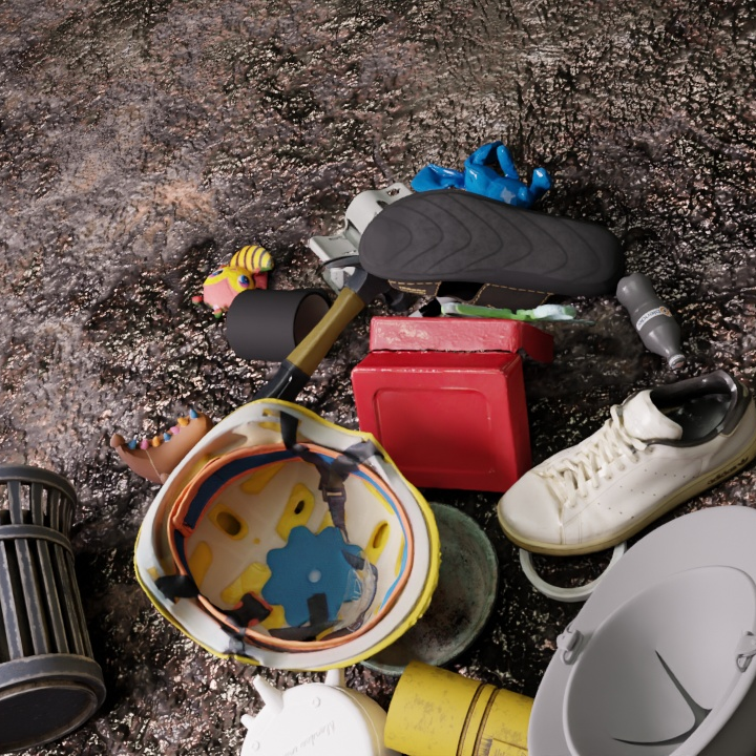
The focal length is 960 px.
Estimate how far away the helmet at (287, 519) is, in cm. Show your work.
Edges: (134, 546), (440, 546)
True span across the view ≈ 25.6 cm
Span in the image = 440 - 134 = 306 px
Distance = focal length × true span / span in the image = 960 × 25.6 / 306 = 80.3 cm
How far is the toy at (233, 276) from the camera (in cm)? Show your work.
Edges: (208, 306), (269, 252)
True span across the view ≈ 9.5 cm
Span in the image = √((269 - 208)² + (306 - 252)²) = 81 px
Distance = focal length × true span / span in the image = 960 × 9.5 / 81 = 112.6 cm
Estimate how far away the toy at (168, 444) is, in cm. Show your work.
Edges: (196, 411), (140, 476)
True span across the view ≈ 8.9 cm
Span in the image = √((196 - 140)² + (476 - 411)²) = 86 px
Distance = focal length × true span / span in the image = 960 × 8.9 / 86 = 99.3 cm
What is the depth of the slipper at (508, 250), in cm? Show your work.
Edges: (362, 233), (622, 250)
True span across the view ≈ 26.5 cm
Span in the image = √((622 - 362)² + (250 - 233)²) = 261 px
Distance = focal length × true span / span in the image = 960 × 26.5 / 261 = 97.5 cm
